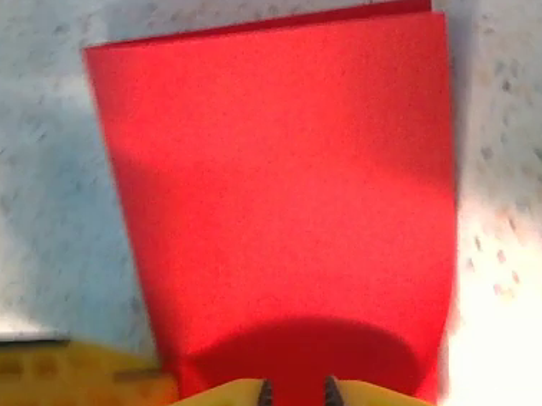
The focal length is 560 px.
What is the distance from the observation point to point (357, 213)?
13.3 cm

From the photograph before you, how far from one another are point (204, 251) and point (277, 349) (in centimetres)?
3.4

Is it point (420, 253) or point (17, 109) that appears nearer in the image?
point (420, 253)

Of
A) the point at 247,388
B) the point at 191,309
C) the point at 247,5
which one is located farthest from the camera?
the point at 191,309

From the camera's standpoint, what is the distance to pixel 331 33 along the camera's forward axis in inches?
4.79

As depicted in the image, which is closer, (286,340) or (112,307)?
(286,340)

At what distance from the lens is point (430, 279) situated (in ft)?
0.42

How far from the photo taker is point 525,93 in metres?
0.11

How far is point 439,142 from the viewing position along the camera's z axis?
11.9 centimetres

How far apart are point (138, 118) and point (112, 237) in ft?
0.17

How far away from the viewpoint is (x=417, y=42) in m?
0.11

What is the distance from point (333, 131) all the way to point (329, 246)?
1.14 inches

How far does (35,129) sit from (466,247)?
5.92 inches

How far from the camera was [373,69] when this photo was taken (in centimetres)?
12.1

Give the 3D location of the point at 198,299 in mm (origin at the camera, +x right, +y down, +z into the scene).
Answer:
(-21, 29, 168)

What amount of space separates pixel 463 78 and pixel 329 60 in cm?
2.9

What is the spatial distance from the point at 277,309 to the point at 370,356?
28 millimetres

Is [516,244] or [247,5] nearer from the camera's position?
[516,244]

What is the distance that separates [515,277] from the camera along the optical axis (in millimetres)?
120

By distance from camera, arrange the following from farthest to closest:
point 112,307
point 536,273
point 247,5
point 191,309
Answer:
point 112,307 > point 191,309 > point 247,5 > point 536,273

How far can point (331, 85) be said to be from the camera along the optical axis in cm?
12.6

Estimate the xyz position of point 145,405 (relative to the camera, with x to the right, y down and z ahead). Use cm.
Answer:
(-3.7, 5.9, 16.6)

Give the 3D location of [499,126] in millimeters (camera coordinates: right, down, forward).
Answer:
(47, -16, 114)
